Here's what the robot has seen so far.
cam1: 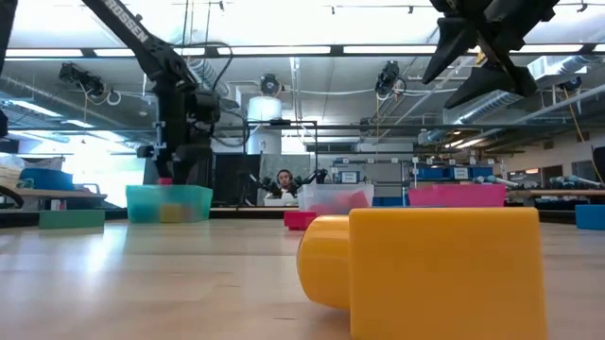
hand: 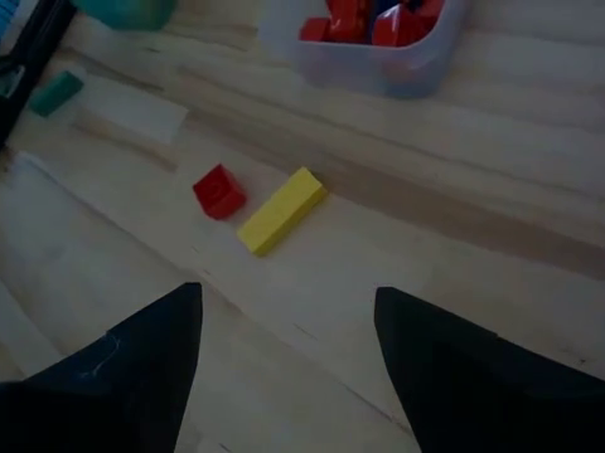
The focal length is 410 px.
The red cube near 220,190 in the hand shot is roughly 3.6 centimetres across.
